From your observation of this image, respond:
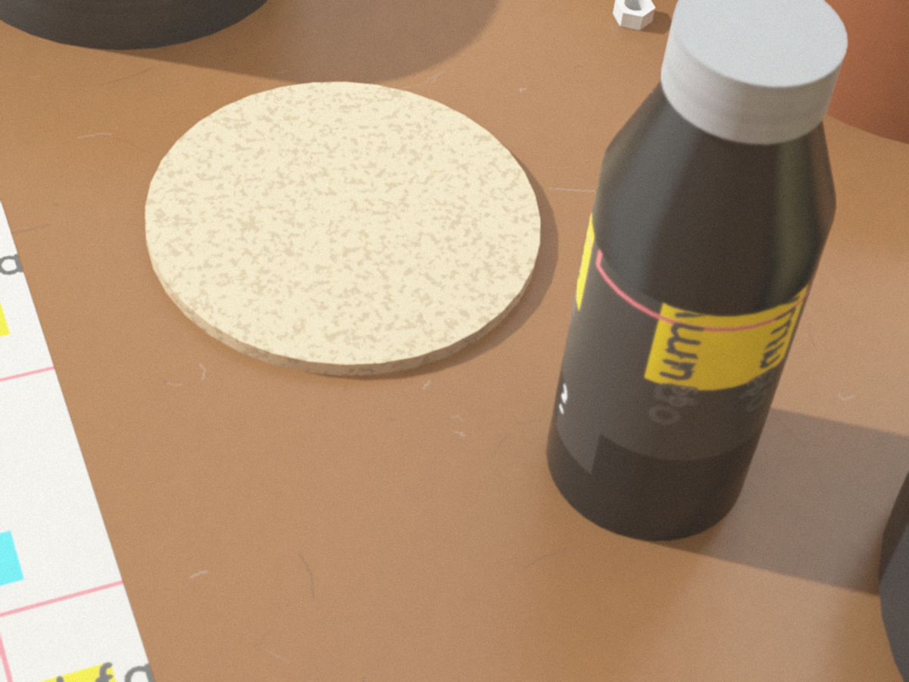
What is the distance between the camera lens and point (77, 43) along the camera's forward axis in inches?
18.78

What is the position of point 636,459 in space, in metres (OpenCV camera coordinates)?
(0.037, 0.024, 0.369)

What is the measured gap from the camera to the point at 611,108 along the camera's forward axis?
0.48 metres

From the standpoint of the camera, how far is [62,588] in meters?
0.37

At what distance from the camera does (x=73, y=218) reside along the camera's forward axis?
43.7 centimetres

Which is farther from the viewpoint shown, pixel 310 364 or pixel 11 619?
pixel 310 364

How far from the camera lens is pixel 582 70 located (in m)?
0.49

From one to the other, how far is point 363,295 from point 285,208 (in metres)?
0.03

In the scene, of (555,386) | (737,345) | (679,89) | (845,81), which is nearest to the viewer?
(679,89)

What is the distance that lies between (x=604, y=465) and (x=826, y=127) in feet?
0.49

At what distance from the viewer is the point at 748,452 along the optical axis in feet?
1.24

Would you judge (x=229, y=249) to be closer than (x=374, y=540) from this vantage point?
No

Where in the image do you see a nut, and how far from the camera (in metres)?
[634, 13], 0.498 metres

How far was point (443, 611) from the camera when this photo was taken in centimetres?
37.3

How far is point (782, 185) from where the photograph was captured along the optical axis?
1.047 ft

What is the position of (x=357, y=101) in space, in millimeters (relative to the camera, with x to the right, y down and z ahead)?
(-25, -62, 467)

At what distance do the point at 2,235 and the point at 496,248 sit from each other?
0.386 ft

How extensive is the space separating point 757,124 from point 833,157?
17.3cm
